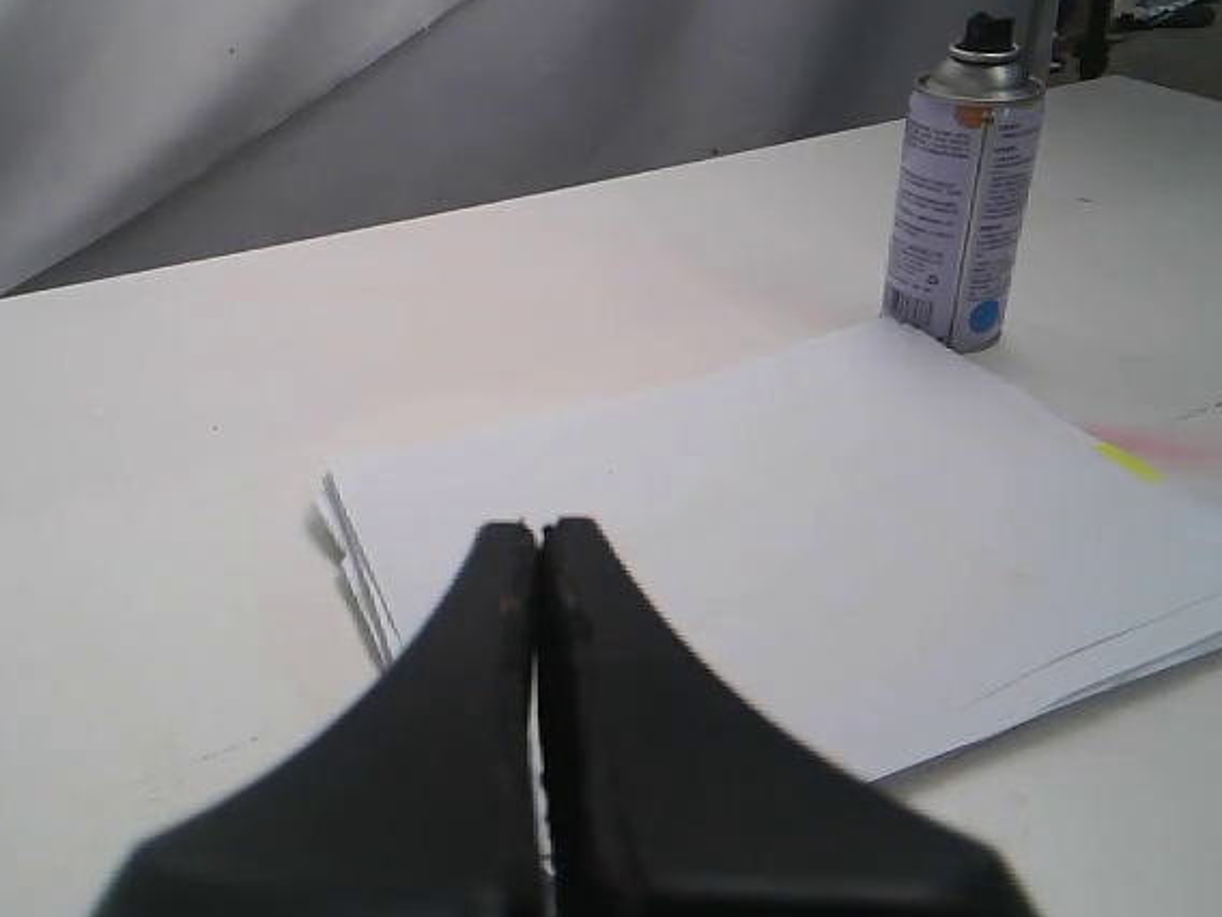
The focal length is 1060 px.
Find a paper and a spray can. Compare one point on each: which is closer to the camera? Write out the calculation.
Paper: pixel (913, 565), depth ≈ 40.0 cm
Spray can: pixel (975, 113), depth ≈ 49.0 cm
Depths: 40.0 < 49.0
Closer: paper
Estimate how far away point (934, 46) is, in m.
1.219
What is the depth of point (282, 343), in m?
0.584
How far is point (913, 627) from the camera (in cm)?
37.3
